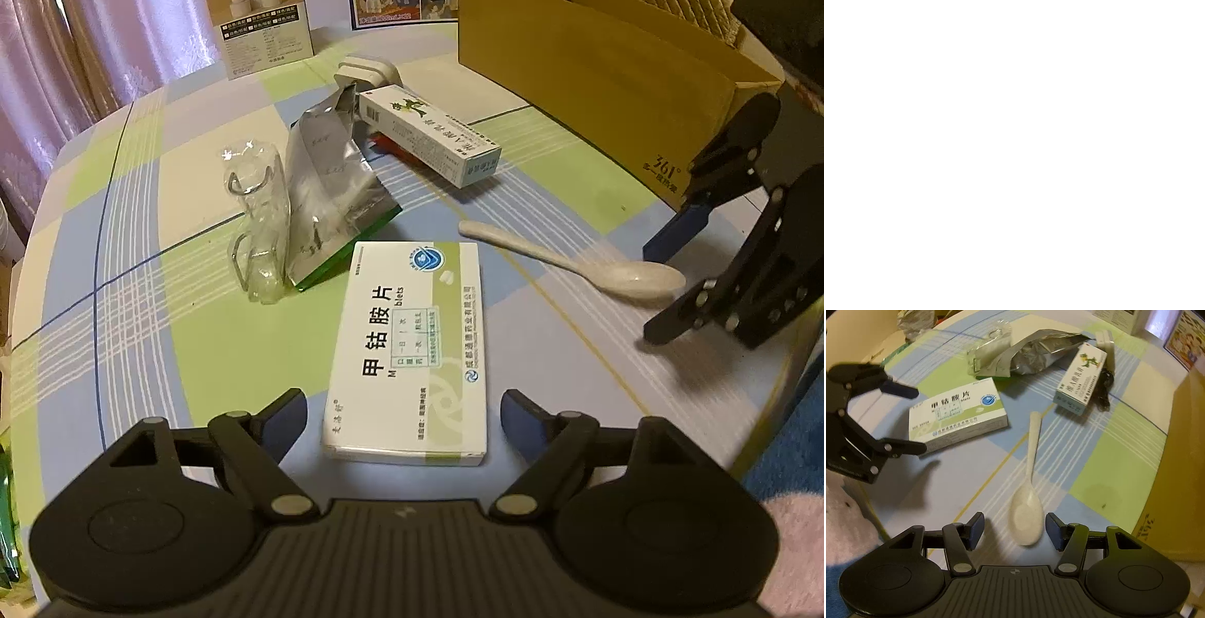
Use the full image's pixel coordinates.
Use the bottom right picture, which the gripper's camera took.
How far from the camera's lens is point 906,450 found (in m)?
0.16

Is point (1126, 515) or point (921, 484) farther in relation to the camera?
point (921, 484)

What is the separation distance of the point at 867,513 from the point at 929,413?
166mm

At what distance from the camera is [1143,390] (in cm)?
23.5

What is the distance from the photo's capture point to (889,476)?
199 millimetres

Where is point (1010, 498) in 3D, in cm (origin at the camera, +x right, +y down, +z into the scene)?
(-0.5, 3.5, 18.1)

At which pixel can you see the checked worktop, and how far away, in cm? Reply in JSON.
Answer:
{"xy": [1111, 461], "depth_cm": 19.2}

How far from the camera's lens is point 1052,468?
0.19 meters

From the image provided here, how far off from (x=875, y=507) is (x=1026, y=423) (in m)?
0.23

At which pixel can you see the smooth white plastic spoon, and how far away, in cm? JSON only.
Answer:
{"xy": [1030, 499], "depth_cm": 17.9}

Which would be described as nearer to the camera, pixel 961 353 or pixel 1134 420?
pixel 1134 420

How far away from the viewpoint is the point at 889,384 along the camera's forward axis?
0.17 metres

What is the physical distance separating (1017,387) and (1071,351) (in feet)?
0.47

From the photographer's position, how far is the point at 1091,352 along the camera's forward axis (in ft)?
0.67

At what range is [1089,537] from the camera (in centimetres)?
8.1

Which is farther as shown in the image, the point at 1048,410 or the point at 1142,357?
the point at 1142,357

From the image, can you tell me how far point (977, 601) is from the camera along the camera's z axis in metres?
0.04

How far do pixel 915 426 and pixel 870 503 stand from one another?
0.421ft

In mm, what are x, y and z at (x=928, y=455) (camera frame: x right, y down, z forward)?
(-108, -12, 205)
